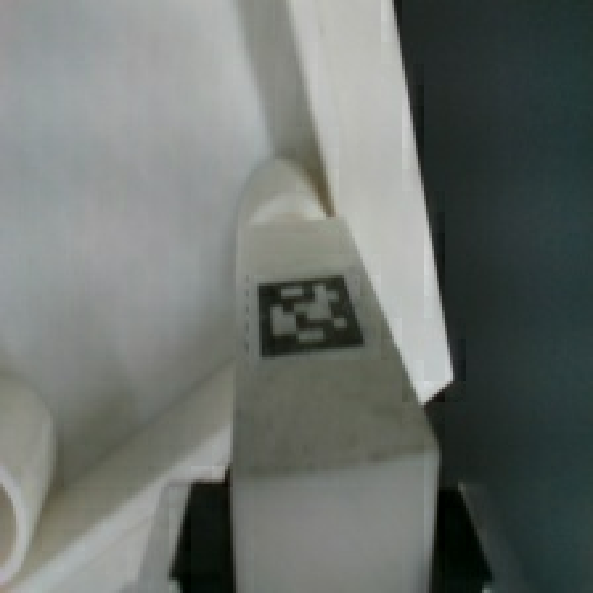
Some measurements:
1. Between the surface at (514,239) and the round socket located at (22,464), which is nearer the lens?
The round socket located at (22,464).
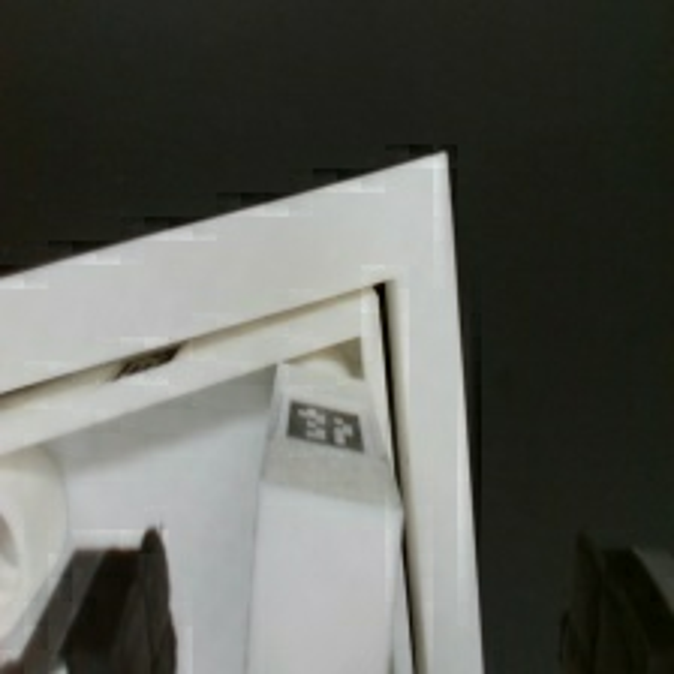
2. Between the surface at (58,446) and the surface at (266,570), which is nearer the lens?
The surface at (266,570).
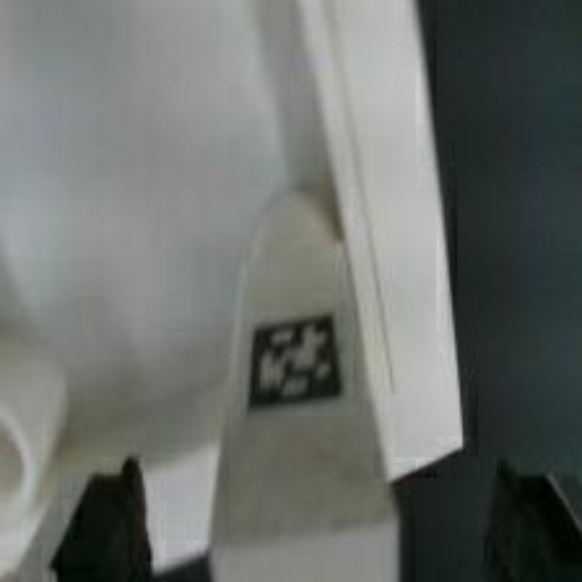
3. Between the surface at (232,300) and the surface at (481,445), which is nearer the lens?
The surface at (232,300).
